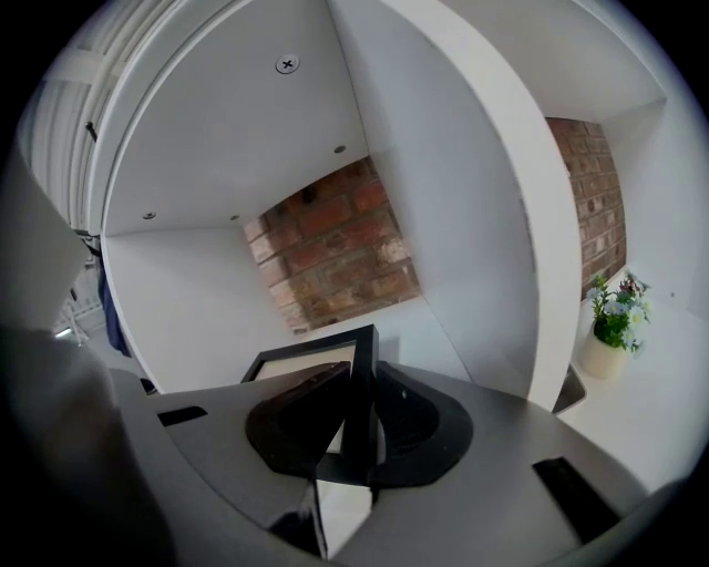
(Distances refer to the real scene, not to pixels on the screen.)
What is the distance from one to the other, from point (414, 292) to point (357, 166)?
0.277 meters

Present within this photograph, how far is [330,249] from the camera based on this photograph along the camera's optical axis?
33.7 cm

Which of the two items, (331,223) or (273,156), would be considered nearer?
(273,156)

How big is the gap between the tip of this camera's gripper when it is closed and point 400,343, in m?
0.086

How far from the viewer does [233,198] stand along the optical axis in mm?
166

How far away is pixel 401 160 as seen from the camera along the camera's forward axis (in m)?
0.083

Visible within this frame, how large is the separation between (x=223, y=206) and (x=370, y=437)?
282mm

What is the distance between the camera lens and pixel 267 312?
0.270 meters

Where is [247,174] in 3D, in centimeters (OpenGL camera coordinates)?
(-12.1, 11.7, -14.0)

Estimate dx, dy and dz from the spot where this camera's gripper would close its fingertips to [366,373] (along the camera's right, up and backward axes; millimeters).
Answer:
(11, -10, -2)

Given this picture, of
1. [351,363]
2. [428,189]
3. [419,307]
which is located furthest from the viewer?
[419,307]

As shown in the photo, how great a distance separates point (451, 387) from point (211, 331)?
0.249 meters

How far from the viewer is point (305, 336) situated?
291 mm

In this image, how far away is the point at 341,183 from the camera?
11.70 inches

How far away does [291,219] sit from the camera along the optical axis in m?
0.331

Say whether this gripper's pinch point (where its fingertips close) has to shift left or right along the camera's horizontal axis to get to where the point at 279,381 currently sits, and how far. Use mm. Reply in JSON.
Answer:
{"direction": "left", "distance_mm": 33}

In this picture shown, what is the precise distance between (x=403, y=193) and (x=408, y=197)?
0.012 metres

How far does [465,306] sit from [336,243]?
292 mm

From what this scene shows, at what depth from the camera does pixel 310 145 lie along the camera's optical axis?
14.3 centimetres

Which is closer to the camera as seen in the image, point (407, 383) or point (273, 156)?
point (407, 383)

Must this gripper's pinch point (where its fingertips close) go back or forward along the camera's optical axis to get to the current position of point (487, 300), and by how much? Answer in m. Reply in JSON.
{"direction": "back", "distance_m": 0.058}

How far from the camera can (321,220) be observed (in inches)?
12.74

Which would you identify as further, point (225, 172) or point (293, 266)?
point (293, 266)

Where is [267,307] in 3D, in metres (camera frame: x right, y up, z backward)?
(-0.166, -0.043, -0.274)

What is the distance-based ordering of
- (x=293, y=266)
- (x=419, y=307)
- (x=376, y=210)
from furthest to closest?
1. (x=293, y=266)
2. (x=376, y=210)
3. (x=419, y=307)

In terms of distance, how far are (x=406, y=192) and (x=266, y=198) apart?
209 mm

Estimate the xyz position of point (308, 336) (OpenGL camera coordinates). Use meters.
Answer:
(-0.094, -0.095, -0.285)
